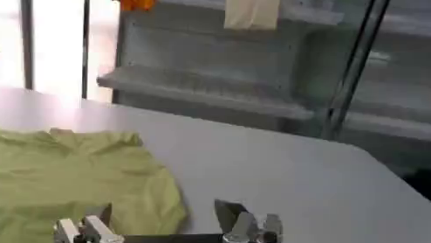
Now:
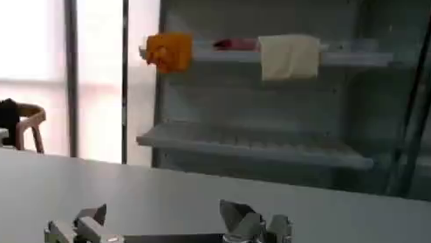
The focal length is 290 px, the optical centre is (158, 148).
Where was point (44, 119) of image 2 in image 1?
out of view
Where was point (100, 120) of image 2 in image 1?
[58, 58]
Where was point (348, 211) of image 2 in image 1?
[282, 148]
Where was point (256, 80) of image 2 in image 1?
[218, 28]
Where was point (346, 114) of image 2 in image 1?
[297, 69]
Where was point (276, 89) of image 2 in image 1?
[236, 40]
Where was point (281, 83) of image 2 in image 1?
[242, 34]
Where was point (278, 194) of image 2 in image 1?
[226, 133]
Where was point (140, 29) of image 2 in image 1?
out of view
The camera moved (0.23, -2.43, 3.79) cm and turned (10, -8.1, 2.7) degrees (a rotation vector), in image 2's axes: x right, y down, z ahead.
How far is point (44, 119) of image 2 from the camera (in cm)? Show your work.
Match in image 1: out of view, so can't triangulate
Depth by eye: about 181.5 cm
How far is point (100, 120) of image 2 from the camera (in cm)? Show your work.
Match in image 1: (58, 58)
Lens distortion: small
Corrected for the turn = (58, 58) rotated by (-10, 8.1, -2.7) degrees = (102, 117)
Disparity in y = 117 - 120 = -3 px, too small to triangulate
Depth by eye: about 198.0 cm
